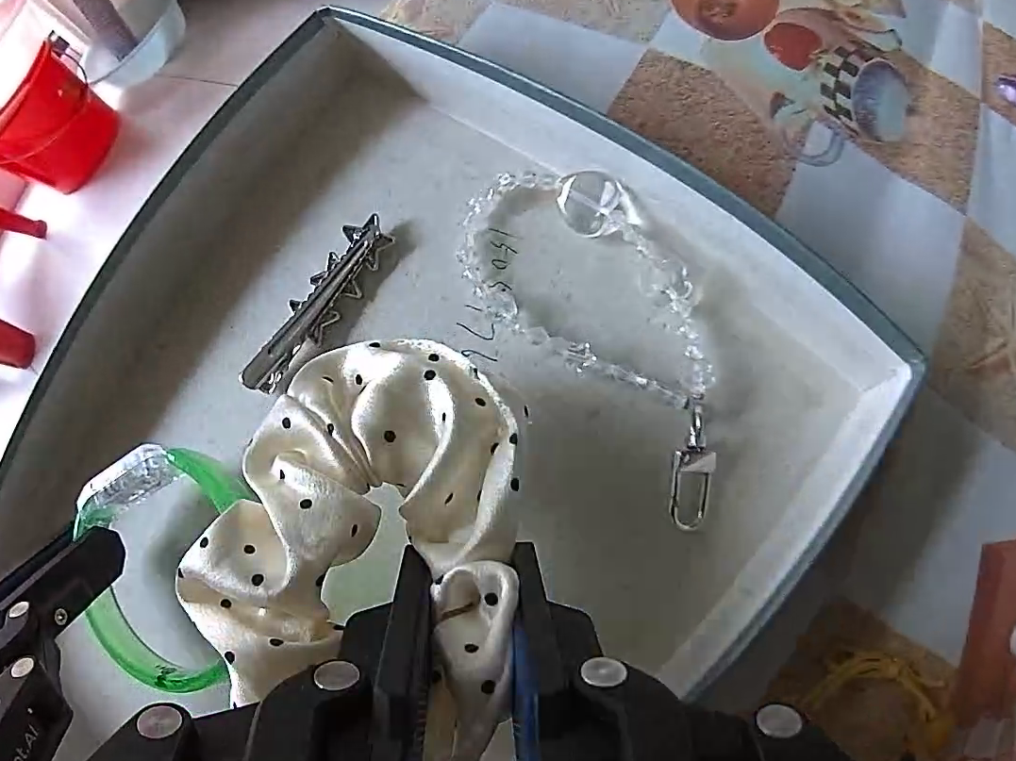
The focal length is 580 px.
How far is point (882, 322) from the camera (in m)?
0.108
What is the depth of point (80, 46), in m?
1.076
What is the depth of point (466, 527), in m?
0.110
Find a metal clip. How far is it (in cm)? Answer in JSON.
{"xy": [691, 461], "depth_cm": 14.4}
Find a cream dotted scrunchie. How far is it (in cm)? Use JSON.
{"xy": [372, 415], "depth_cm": 11.6}
